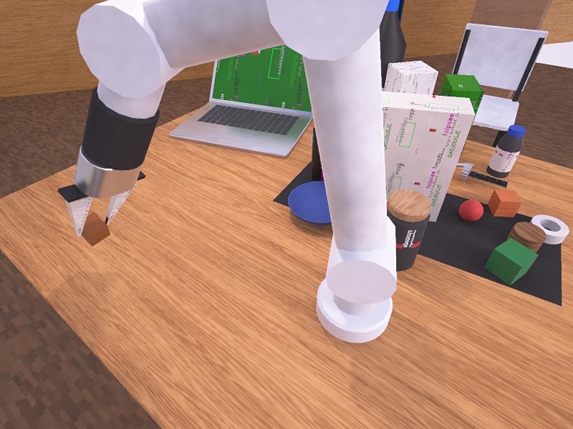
the spot at (305, 187) observed depth	69.5cm.
the bolt located at (470, 174) z-depth	72.7cm.
excess range of the cube located at (504, 203) relative to the box located at (423, 142)	8.4cm.
distance between the bolt located at (470, 174) and the box located at (423, 142)	24.8cm.
the spot at (57, 171) depth (from camera)	244.6cm.
